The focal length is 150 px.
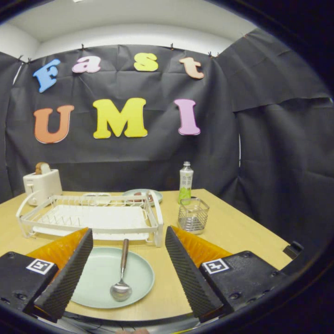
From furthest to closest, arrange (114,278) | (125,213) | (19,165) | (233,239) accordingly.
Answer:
(19,165), (125,213), (233,239), (114,278)

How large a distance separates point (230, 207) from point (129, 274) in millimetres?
531

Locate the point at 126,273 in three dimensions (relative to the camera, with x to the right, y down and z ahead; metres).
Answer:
(-0.062, 0.243, 0.215)

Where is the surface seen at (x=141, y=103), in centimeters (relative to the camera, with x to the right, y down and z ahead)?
(-14.8, -48.2, 90.0)

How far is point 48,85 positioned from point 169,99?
90.4 centimetres

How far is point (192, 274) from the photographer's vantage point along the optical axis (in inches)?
2.73

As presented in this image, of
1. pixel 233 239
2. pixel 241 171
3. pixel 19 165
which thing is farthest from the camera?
pixel 241 171

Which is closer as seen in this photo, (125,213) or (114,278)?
(114,278)

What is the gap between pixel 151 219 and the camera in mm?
440

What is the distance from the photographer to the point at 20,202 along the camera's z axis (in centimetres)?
45.2

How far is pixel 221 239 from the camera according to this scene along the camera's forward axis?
14.76 inches

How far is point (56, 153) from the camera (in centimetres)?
76.4

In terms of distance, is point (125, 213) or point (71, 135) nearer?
point (125, 213)

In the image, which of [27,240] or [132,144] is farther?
[132,144]

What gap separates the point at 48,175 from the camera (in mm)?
507

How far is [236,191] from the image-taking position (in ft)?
3.614

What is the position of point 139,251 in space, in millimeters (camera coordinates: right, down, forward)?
(-55, 240, 310)

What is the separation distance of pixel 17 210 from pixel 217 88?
1.593 metres

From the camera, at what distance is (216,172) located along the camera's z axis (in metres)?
1.066

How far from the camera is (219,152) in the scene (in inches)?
41.75

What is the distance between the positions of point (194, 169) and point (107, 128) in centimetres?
66.2

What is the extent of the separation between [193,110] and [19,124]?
126.3cm

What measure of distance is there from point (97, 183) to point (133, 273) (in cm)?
77.4
